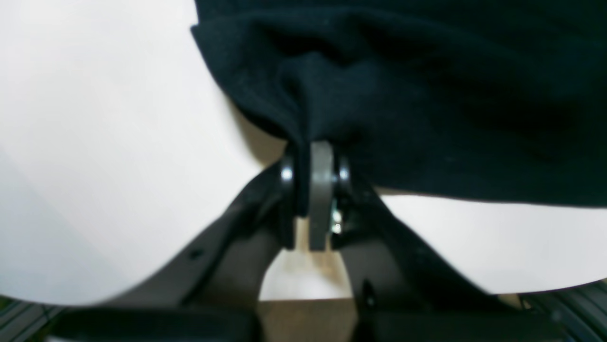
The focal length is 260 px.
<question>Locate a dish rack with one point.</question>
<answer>The camera can't see the dish rack from here.</answer>
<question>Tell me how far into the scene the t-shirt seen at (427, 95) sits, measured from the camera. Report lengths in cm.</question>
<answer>About 13.7 cm from the camera.</answer>
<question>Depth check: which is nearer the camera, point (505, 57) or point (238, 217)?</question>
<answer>That's point (238, 217).</answer>
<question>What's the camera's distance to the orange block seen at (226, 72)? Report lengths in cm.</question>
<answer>This photo doesn't show any orange block.</answer>
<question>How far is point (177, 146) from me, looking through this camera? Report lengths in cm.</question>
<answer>Maybe 15.2 cm.</answer>
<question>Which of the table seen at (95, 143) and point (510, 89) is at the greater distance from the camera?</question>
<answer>That's the table seen at (95, 143).</answer>
